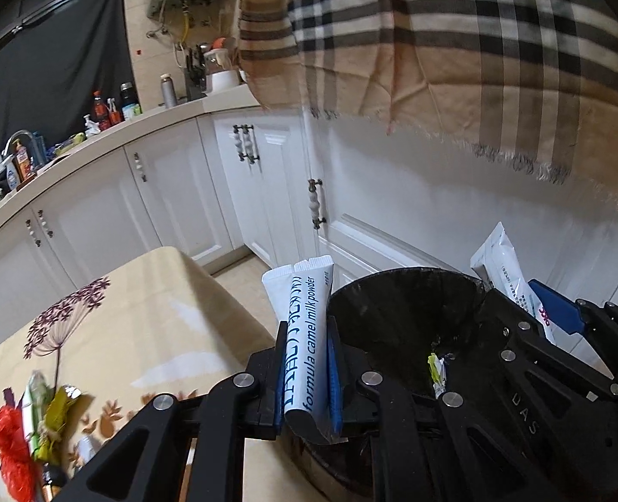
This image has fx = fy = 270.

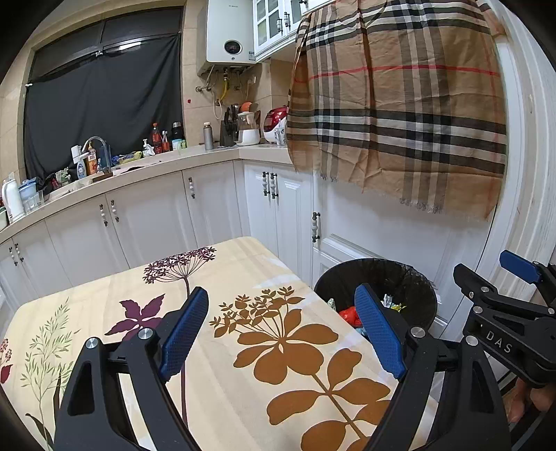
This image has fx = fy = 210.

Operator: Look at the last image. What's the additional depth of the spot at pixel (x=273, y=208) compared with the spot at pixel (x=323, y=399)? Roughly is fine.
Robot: 88 centimetres
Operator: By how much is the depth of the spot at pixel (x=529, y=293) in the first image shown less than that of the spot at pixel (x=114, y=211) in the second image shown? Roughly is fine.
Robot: 72 centimetres
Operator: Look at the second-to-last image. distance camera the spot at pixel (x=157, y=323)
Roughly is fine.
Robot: 20 centimetres
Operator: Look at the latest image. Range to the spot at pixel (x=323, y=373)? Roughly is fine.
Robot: 20 centimetres
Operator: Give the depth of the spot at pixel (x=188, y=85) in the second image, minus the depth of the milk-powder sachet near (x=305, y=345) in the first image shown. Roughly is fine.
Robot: 117 centimetres
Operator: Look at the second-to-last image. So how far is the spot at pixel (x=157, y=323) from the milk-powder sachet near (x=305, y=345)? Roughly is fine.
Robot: 17 centimetres
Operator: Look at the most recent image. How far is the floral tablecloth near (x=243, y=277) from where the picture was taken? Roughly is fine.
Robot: 37 centimetres
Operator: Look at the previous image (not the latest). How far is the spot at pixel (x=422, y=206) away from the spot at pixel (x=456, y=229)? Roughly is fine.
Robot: 6 centimetres
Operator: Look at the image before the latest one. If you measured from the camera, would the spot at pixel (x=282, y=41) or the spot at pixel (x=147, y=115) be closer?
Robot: the spot at pixel (x=282, y=41)
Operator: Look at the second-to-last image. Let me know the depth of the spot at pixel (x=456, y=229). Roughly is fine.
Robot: 34 centimetres
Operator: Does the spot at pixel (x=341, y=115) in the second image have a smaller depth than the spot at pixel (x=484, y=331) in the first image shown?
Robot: no
